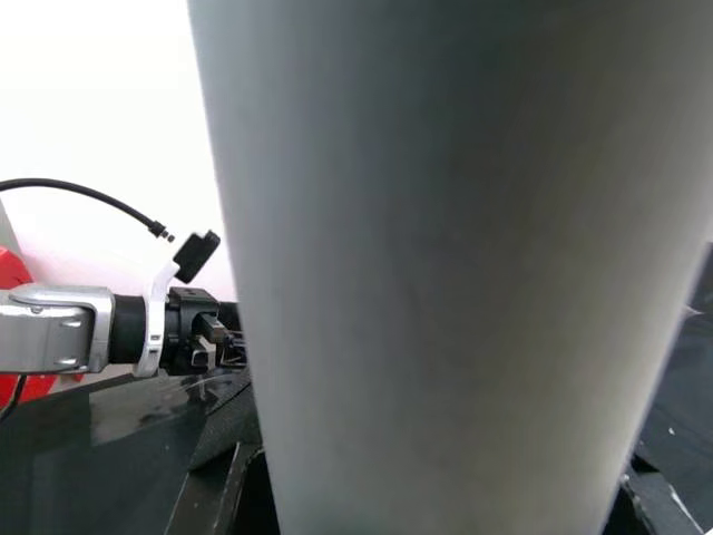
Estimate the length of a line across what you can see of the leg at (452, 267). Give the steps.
Actual span ≈ 5.5 cm
Endpoints: (233, 267), (701, 267)
Apparent span = 701 - 233 = 468 px
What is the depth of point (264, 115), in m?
0.046
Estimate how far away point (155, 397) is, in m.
0.366
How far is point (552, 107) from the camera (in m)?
0.040
